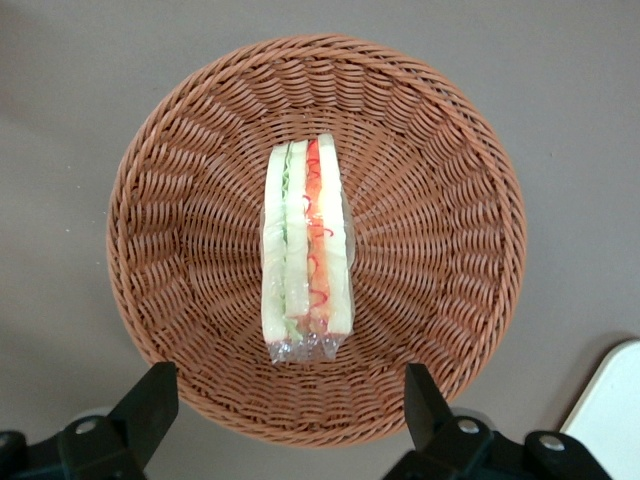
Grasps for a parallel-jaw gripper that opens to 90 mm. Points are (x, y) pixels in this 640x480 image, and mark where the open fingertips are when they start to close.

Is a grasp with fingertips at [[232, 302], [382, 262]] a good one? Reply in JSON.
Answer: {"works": true}

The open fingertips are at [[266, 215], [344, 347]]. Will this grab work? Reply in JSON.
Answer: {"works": false, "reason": "slips"}

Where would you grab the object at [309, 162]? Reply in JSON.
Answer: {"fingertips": [[239, 291], [374, 256]]}

